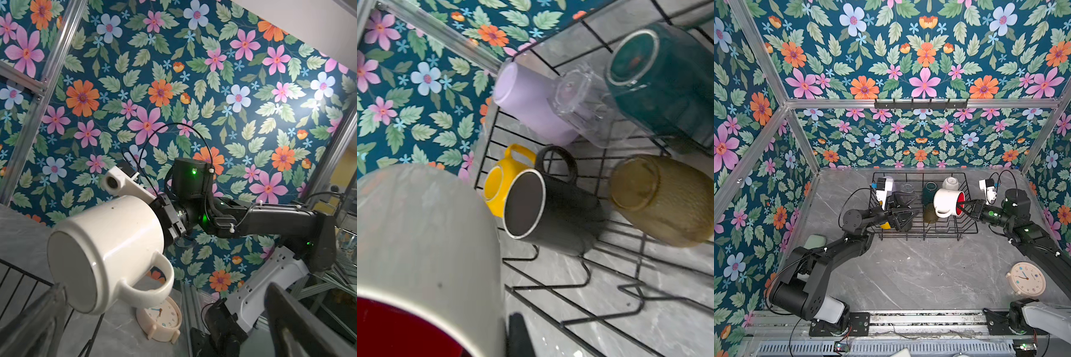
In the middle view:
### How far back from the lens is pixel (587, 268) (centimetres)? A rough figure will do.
39

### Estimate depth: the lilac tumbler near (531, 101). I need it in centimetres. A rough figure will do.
39

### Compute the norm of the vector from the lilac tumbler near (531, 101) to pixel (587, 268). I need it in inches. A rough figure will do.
9

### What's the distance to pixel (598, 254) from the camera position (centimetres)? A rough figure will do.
39

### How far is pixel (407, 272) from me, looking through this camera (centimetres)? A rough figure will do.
6

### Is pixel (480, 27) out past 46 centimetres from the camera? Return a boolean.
true

